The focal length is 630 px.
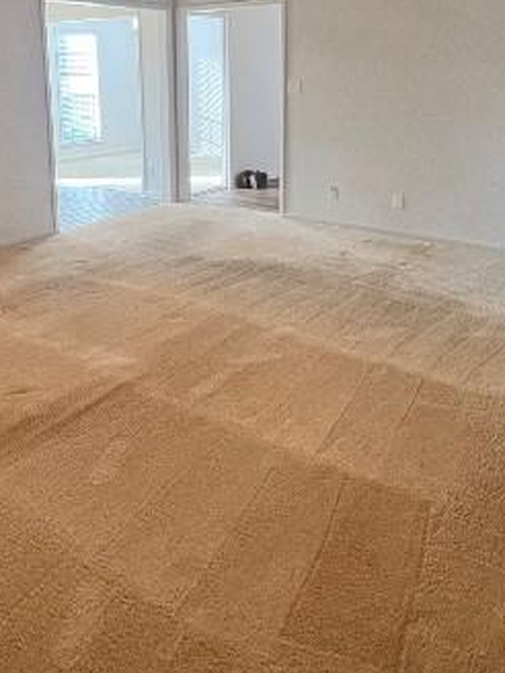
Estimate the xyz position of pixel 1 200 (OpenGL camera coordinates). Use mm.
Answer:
(-1993, 1099, -4780)

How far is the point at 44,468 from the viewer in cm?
233

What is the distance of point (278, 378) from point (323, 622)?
1261 millimetres

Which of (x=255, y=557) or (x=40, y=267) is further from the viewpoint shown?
(x=40, y=267)

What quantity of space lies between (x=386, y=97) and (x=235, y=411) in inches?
127

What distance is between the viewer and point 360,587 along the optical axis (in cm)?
192

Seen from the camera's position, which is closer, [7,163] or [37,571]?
[37,571]

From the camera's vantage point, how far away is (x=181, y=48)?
580 centimetres

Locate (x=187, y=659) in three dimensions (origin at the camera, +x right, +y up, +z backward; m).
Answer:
(-0.16, -0.73, -1.71)

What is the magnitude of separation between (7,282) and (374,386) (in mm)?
2506

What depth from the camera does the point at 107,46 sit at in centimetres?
909

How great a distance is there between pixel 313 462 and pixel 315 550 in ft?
1.36

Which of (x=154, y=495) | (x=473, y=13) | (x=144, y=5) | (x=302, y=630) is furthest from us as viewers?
(x=144, y=5)

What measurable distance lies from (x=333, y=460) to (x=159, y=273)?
223cm

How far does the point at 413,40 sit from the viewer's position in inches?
177

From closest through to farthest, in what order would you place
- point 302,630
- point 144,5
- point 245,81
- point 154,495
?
1. point 302,630
2. point 154,495
3. point 144,5
4. point 245,81

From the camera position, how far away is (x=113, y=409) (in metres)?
2.68

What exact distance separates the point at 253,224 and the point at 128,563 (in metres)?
3.89

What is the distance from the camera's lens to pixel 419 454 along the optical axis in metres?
2.46

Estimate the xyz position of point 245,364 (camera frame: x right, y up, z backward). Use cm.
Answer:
(-4, -9, -307)

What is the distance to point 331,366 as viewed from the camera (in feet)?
10.0

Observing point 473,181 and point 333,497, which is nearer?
point 333,497

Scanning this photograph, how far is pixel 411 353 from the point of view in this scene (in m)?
3.19
